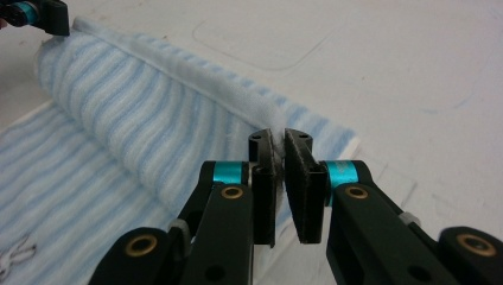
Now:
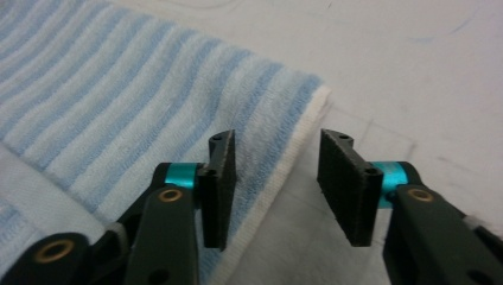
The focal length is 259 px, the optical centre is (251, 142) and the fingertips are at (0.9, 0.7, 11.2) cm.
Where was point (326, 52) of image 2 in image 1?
[359, 113]
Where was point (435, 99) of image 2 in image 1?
[435, 154]
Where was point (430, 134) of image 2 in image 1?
[427, 179]
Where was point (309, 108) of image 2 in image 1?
[345, 150]
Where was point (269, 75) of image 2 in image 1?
[320, 126]
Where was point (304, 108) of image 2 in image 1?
[342, 150]
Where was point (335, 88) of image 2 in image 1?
[363, 139]
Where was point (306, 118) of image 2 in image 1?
[344, 156]
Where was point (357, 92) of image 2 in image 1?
[379, 143]
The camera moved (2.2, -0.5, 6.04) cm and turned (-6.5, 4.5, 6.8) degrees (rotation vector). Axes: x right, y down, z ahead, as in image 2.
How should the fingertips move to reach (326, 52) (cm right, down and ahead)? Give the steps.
Same point in image 1: (359, 113)
Lens distortion: small
With the camera's turn undone = (359, 113) rotated by (6.5, -4.5, -6.8) degrees = (332, 73)
Parallax in y = 73 - 52 = 21 px
Pixels from centre = 73 - 142 = -69 px
Depth = (focal length × move down - pixels from centre × move ahead) / parallax = (259 × (-0.5) - (-69) × 6.04) / 21 = (-129.5 - (-416.76)) / 21 = 287.26 / 21 = 13.7 cm
Right of the camera = (x - centre x) × depth / focal length = (326 - 251) × 13.7 / 259 = 4.0 cm
Down from the camera = (y - centre y) × depth / focal length = (52 - 142) × 13.7 / 259 = -4.8 cm
From the fingertips = (right, down, depth) - fingertips = (4.0, -4.8, 13.7) - (0.9, 0.7, 11.2) = (3.1, -5.5, 2.5) cm
Would closing now pinch that exact spot? no
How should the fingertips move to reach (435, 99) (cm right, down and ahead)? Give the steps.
Same point in image 1: (435, 154)
Lens distortion: small
With the camera's turn undone = (435, 154) rotated by (6.5, -4.5, -6.8) degrees = (405, 105)
Parallax in x = 405 - 435 = -30 px
Pixels from centre = 405 - 251 = 154 px
Depth = (focal length × move right - pixels from centre × move ahead) / parallax = (259 × 2.2 - 154 × 6.04) / (-30) = (569.8 - 930.16) / (-30) = -360.36 / (-30) = 12.0 cm
Right of the camera ≈ 8.7 cm
Down from the camera ≈ -2.0 cm
From the fingertips = (right, down, depth) - fingertips = (8.7, -2.0, 12.0) - (0.9, 0.7, 11.2) = (7.8, -2.7, 0.8) cm
Would closing now pinch that exact spot? no
